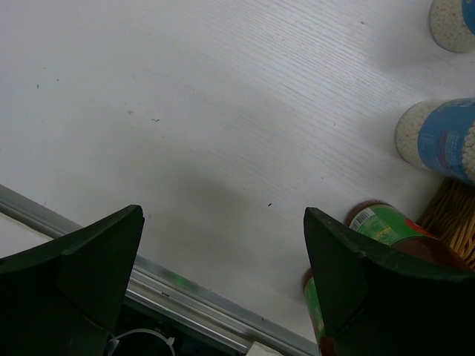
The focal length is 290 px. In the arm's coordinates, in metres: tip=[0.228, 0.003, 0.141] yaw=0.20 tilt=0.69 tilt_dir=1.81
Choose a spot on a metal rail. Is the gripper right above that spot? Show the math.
Metal rail: pixel (156, 287)
Spot straight below the gripper: (232, 170)
Error right in the image ≈ -0.087 m
Error up in the image ≈ -0.137 m
Image right, in the arm's axes = (cos(yaw), sin(yaw)) = (cos(0.20), sin(0.20)) = (0.980, 0.199)
Image up, in the arm's axes = (-sin(yaw), cos(yaw)) = (-0.199, 0.980)
Move = error right * image right + error up * image up = -0.087 * (0.980, 0.199) + (-0.137) * (-0.199, 0.980) = (-0.058, -0.152) m
Target = tip + move = (0.228, 0.003) + (-0.058, -0.152) = (0.170, -0.149) m
Distance to move = sqrt((-0.058)^2 + (-0.152)^2) = 0.163 m
Lined up (within 0.02 m)? 0.163 >= 0.02, so no
